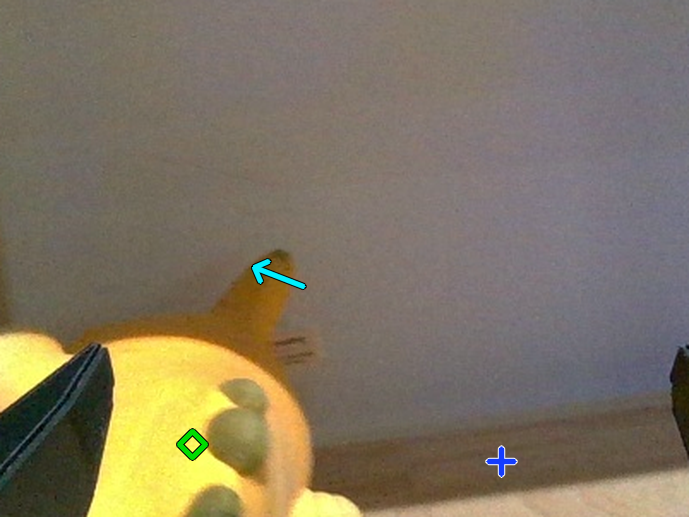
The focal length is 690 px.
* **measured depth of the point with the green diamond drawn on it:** 227 mm.
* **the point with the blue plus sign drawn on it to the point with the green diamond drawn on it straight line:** 281 mm.
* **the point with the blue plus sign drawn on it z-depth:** 452 mm.
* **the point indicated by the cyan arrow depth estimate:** 455 mm.
